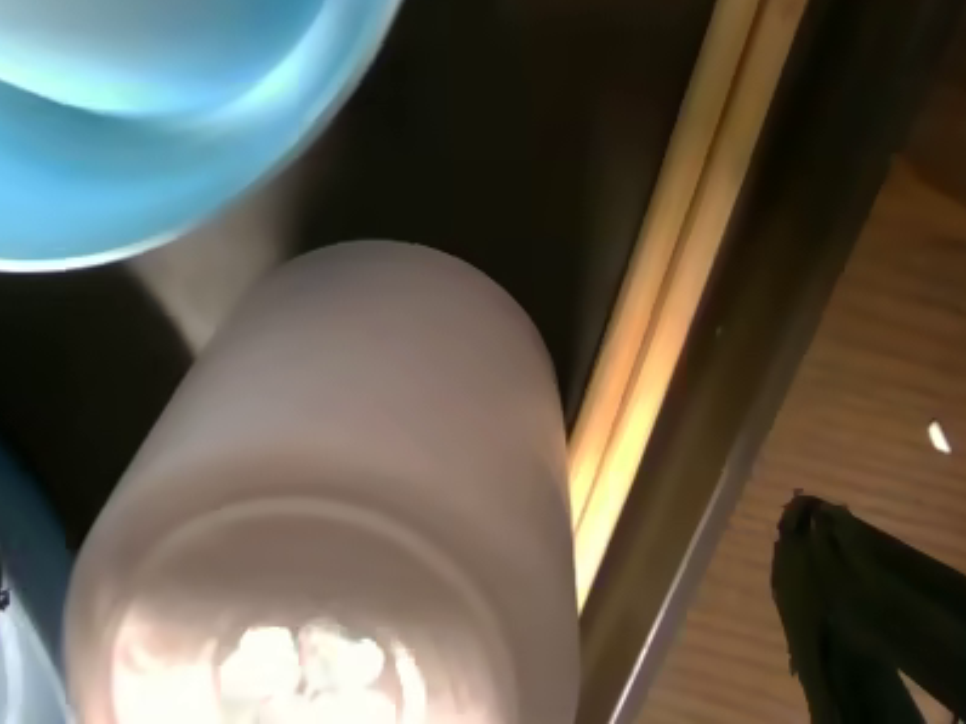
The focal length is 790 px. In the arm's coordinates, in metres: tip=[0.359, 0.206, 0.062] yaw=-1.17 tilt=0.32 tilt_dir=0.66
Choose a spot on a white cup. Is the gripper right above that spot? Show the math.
White cup: at (331, 484)
Where the gripper would land: (367, 572)
Error right in the picture ≈ -0.002 m
Error up in the picture ≈ 0.016 m
Picture right, in the arm's axes = (cos(yaw), sin(yaw)) = (cos(-1.17), sin(-1.17)) = (0.390, -0.921)
Picture up, in the arm's axes = (-sin(yaw), cos(yaw)) = (0.921, 0.390)
Move = error right * picture right + error up * picture up = -0.002 * (0.390, -0.921) + 0.016 * (0.921, 0.390) = (0.014, 0.008) m
New position = tip + move = (0.359, 0.206) + (0.014, 0.008) = (0.373, 0.214) m
Length of the move = sqrt(0.014^2 + 0.008^2) = 0.016 m
Lined up (within 0.02 m)? 0.016 < 0.02, so yes
